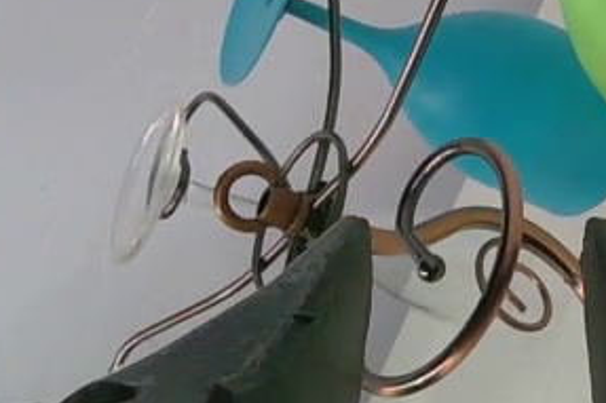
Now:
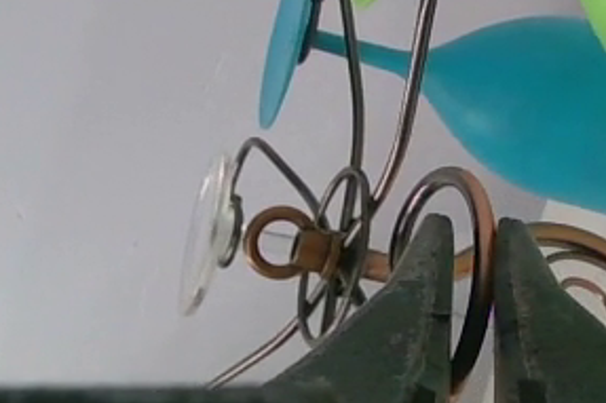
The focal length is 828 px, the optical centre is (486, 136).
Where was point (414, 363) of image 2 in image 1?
on the gripper
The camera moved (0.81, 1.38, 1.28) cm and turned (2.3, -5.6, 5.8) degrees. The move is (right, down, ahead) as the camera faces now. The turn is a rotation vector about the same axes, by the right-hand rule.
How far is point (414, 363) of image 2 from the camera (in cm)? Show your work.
In image 1: it moves with the camera, so can't triangulate
Depth by eye ≈ 8.3 cm
